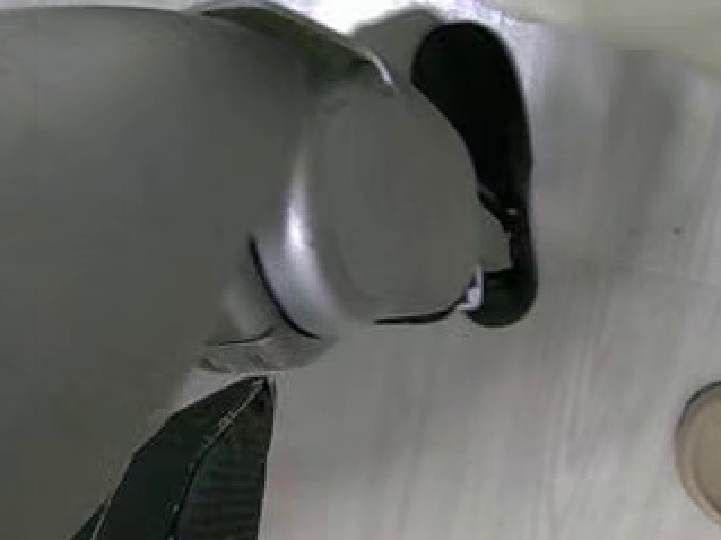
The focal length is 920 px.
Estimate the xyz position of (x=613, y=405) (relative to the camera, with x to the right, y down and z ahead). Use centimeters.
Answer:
(17.4, 9.3, 61.3)

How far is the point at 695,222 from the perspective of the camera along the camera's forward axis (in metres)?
0.573

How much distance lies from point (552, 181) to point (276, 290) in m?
0.378

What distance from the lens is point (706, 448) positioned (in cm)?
59.0

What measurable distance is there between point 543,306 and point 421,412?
0.112 m

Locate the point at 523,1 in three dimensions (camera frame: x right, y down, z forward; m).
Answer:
(0.035, -0.057, 0.194)

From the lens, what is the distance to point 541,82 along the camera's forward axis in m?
0.560

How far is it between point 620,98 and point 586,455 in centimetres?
24.6

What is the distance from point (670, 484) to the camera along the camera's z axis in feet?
2.052

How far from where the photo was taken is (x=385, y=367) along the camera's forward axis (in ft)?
2.049

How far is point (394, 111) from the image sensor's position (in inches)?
10.61

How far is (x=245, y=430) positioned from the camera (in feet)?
0.331

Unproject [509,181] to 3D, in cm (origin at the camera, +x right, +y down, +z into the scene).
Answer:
(9.0, -5.3, 54.8)

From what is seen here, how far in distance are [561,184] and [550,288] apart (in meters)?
0.070

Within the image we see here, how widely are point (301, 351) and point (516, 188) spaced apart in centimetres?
32.9

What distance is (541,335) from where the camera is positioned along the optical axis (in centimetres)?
60.6

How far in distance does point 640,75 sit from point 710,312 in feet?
0.536

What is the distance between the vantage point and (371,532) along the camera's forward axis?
0.657 meters
